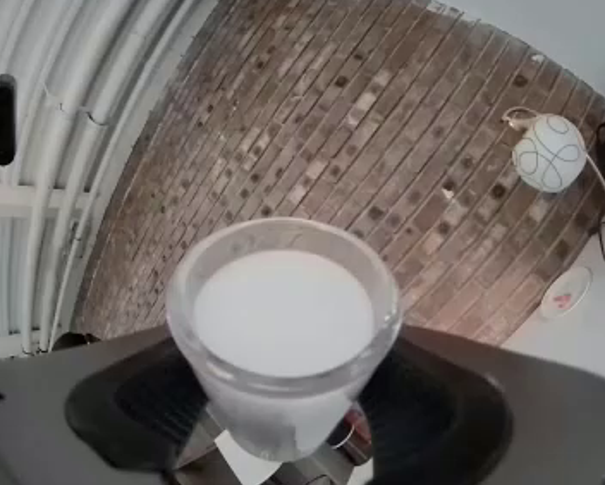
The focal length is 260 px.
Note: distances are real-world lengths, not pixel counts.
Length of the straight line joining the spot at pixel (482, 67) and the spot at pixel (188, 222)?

121.8 cm

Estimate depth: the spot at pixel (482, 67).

56.7 cm

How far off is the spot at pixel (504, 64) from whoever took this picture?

53.8 cm

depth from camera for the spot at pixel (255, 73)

88.5 cm

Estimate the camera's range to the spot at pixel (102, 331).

155.7 cm

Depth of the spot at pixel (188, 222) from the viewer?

107.9 cm

